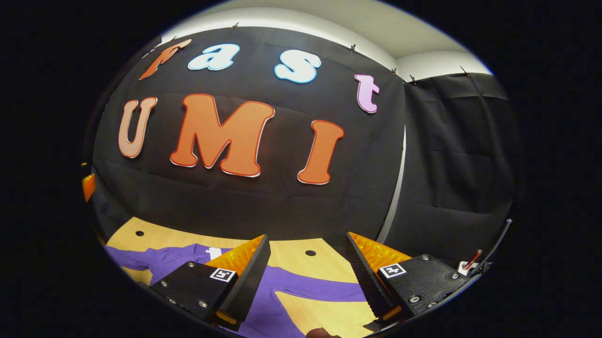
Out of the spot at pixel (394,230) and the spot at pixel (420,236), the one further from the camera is the spot at pixel (394,230).
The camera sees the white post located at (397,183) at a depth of 85 cm.
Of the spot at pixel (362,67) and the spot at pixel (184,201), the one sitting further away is the spot at pixel (362,67).
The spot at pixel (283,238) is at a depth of 71 cm.
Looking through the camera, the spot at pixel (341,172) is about 69 cm away.
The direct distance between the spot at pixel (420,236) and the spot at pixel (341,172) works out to 70 cm.
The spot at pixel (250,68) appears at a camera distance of 42 cm.
